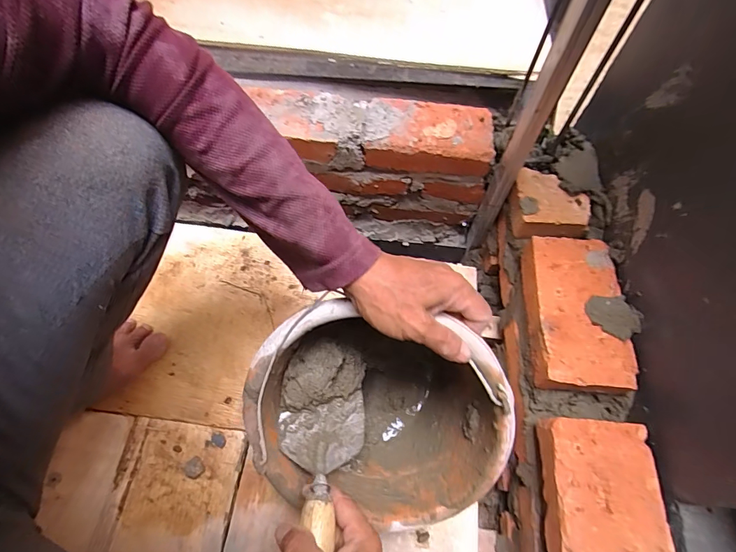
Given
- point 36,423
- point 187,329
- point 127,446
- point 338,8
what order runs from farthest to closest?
point 338,8 → point 187,329 → point 127,446 → point 36,423

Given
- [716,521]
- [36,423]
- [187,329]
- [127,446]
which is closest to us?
[36,423]

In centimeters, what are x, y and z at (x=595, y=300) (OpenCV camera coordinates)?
(27.2, 2.9, 46.9)

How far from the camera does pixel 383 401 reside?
1.668 ft

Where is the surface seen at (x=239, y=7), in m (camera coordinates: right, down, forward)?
(-0.235, -0.492, 0.718)

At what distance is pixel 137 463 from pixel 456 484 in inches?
15.67

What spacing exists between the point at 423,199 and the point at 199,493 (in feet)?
1.753

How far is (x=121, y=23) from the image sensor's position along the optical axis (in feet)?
0.769

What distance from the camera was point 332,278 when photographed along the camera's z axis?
0.307 meters

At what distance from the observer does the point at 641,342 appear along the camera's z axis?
1.460 feet

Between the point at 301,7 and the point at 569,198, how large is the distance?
564 mm

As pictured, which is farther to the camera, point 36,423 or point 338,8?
point 338,8

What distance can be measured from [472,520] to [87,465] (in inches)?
19.03

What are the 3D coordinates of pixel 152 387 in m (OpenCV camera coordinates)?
(-0.295, 0.152, 0.536)

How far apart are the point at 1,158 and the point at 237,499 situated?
0.433 meters

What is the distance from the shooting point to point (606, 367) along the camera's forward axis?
0.437 meters

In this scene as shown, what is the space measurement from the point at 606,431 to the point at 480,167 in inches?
15.01

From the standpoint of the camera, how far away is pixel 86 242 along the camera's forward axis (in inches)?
10.41

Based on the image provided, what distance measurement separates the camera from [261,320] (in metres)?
0.584

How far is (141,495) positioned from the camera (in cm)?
48.3

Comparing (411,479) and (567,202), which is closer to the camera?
(411,479)

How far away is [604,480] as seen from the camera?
390 millimetres

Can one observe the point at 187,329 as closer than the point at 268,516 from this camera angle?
No
